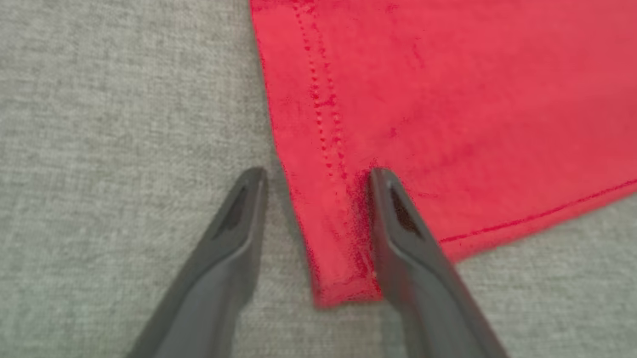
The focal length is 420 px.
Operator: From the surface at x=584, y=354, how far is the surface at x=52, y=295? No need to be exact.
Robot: 11 cm.
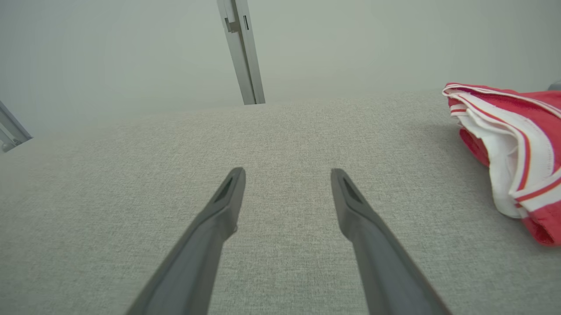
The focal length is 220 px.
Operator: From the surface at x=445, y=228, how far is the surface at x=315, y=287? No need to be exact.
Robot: 12 cm.
